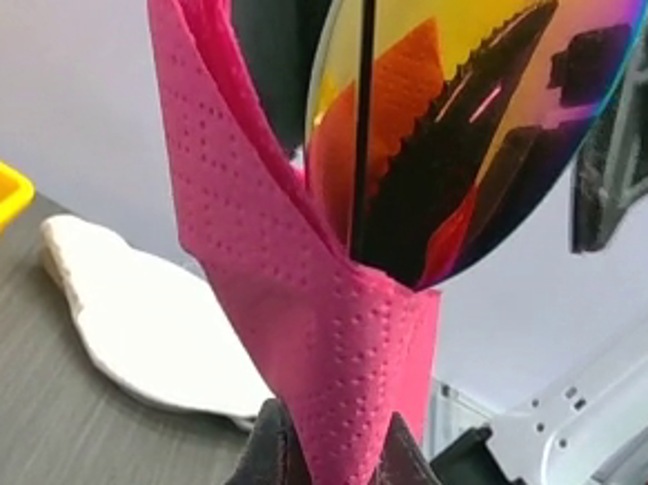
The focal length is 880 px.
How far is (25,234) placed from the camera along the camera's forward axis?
0.756 meters

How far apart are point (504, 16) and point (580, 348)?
0.829 m

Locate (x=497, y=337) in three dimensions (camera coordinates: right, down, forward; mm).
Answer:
(179, 98, 890)

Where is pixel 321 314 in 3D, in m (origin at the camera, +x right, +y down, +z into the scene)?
(0.000, 0.009, 0.104)

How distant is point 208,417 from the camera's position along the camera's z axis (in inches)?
26.89

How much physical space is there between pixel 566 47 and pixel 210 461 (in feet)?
1.911

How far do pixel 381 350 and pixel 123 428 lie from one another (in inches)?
21.95

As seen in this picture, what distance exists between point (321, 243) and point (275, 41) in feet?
0.386

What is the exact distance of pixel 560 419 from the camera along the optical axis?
0.542 metres

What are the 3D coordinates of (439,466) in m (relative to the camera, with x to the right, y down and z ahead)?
(0.080, 0.154, 0.589)

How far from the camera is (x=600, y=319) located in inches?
34.27

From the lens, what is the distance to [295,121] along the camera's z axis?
0.224 meters

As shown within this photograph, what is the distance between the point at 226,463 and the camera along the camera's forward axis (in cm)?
65.1

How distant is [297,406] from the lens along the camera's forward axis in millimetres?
107

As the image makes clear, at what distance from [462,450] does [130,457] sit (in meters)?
0.231

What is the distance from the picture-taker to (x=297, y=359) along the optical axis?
0.107m

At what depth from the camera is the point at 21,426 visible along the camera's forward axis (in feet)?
1.904

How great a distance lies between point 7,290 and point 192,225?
615 mm
